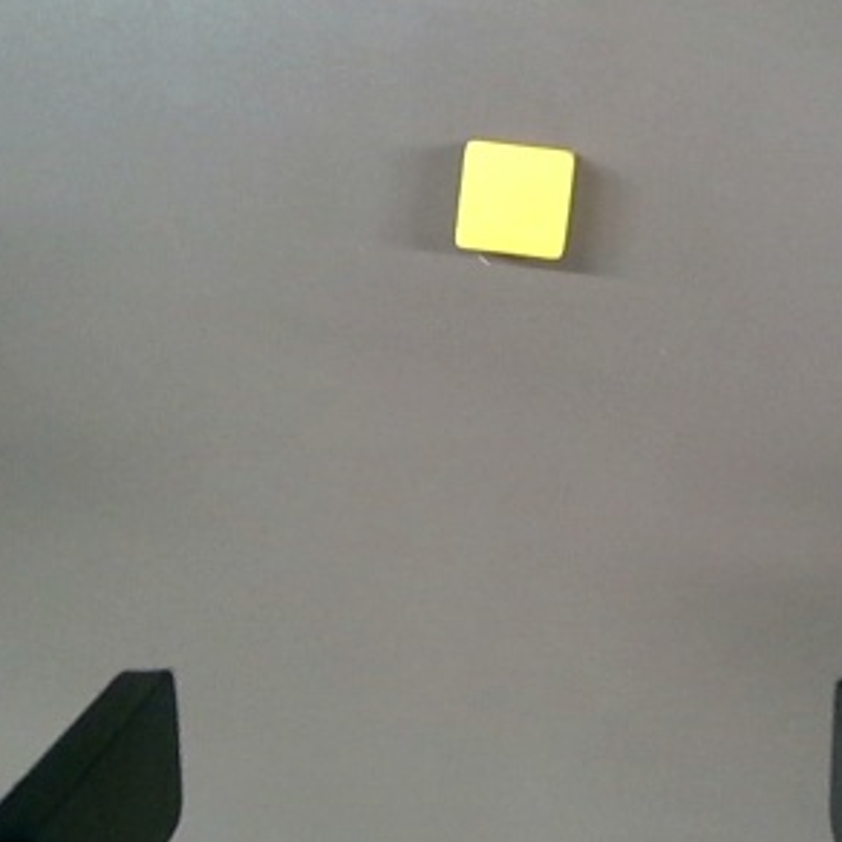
In reality, the small bright yellow cube @ column 514, row 183 is 5.0 centimeters wide.
